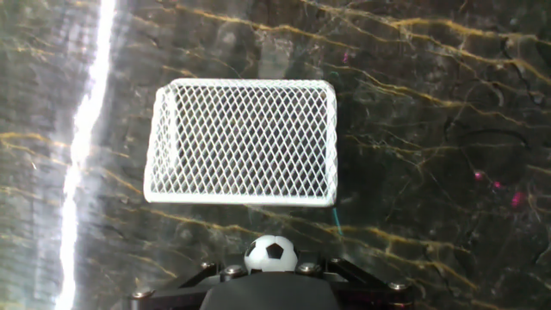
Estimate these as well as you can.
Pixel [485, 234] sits twenty-eight centimetres from the camera.
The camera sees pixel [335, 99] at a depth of twenty-six centimetres.
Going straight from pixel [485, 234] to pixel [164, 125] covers twenty-four centimetres.
